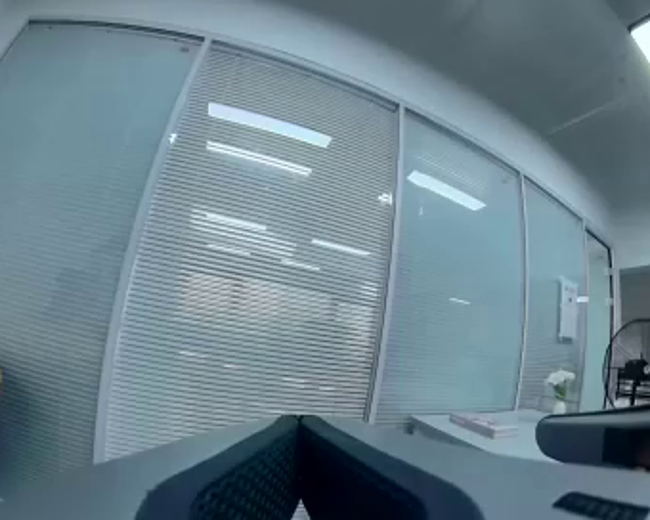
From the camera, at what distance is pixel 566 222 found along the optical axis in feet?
6.171

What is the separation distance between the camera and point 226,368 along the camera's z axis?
2.952 ft

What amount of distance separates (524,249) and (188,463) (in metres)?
1.982

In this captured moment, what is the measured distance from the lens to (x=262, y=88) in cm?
115.0

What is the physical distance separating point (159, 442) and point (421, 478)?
1.061 meters

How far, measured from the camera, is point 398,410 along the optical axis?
3.604 feet

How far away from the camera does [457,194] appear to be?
1.449m

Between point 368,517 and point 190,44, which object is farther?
point 190,44

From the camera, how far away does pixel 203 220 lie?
0.964 m

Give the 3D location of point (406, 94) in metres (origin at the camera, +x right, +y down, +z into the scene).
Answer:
(0.450, -0.902, 1.449)

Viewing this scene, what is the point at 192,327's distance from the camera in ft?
2.899

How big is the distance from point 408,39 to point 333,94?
34.02 inches

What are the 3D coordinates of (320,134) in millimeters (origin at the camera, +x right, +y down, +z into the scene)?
(-16, -545, 1204)

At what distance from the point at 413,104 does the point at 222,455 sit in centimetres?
170.5

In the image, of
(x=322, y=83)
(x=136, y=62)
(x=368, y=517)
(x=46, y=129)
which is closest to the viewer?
(x=368, y=517)

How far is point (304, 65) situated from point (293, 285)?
3.389 feet

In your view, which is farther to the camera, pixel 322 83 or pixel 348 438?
pixel 322 83

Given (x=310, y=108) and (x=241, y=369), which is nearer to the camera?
(x=241, y=369)

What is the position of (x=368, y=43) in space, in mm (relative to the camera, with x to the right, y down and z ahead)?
(264, -1248, 1451)

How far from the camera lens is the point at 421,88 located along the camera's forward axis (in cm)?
151.4

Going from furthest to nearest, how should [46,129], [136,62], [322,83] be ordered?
[322,83], [136,62], [46,129]

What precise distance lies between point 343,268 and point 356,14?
1.592 m

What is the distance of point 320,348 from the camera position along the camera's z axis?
1037mm
